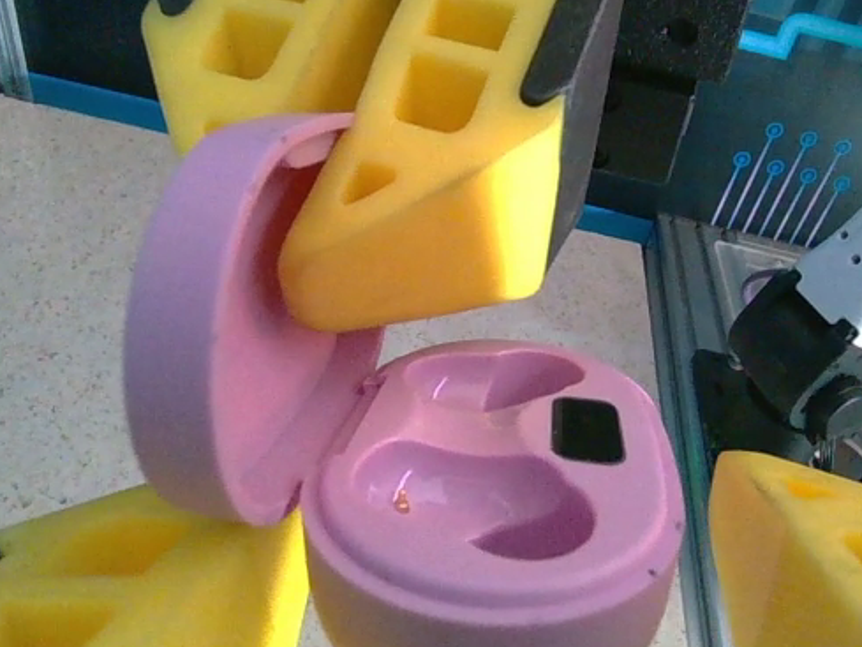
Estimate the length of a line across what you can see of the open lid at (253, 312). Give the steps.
True size ≈ 3.7 cm
Opposite edges: (253, 120), (253, 524)
Size in the image = 524 - 120 = 404 px
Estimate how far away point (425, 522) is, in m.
0.07
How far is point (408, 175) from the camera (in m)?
0.08
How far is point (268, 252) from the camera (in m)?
0.07
